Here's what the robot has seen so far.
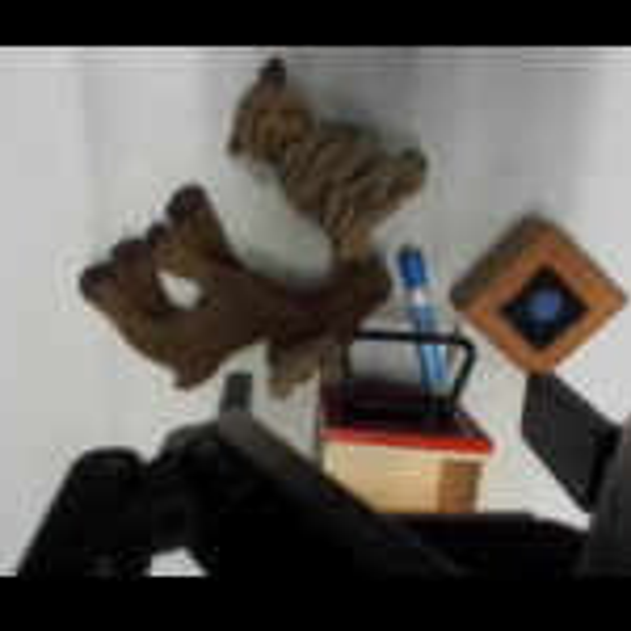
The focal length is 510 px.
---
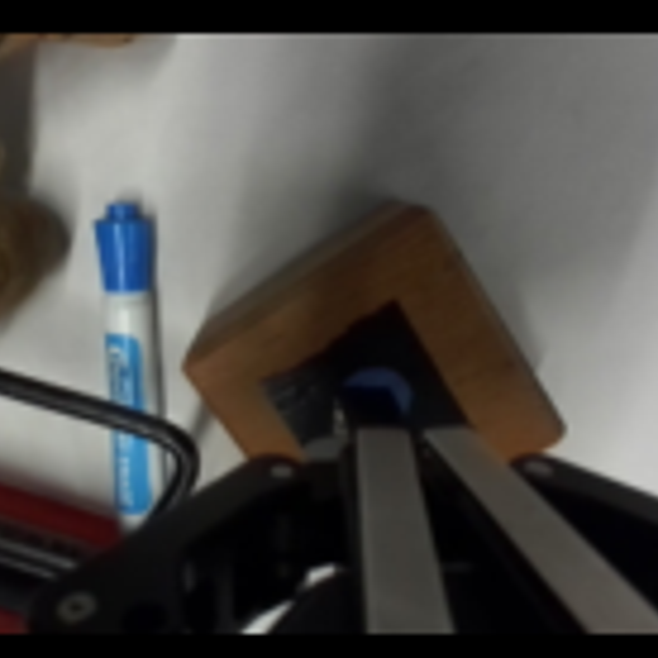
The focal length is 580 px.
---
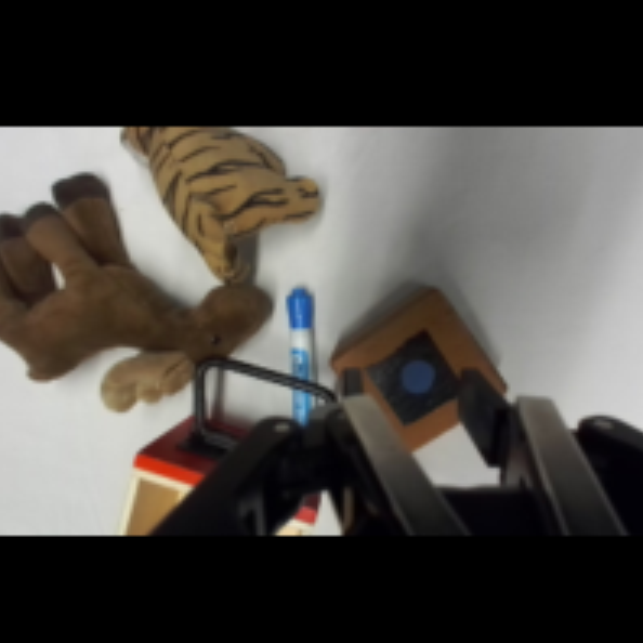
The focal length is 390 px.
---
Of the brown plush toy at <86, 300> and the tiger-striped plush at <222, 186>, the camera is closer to the tiger-striped plush.
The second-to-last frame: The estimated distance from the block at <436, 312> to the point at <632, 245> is 8.3 cm.
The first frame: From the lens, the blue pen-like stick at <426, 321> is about 40.5 cm away.
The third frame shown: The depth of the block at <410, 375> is 25.4 cm.
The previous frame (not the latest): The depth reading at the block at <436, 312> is 16.9 cm.
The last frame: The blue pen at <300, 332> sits 28.5 cm from the camera.
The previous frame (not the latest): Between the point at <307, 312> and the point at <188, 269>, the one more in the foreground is the point at <307, 312>.
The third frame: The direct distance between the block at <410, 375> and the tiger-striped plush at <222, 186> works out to 16.0 cm.
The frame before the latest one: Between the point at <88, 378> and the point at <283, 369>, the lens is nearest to the point at <283, 369>.
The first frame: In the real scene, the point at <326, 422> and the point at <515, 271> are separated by 17.4 cm, point to point.
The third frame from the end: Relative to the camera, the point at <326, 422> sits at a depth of 36.8 cm.
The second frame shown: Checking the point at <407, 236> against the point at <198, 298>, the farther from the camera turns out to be the point at <198, 298>.
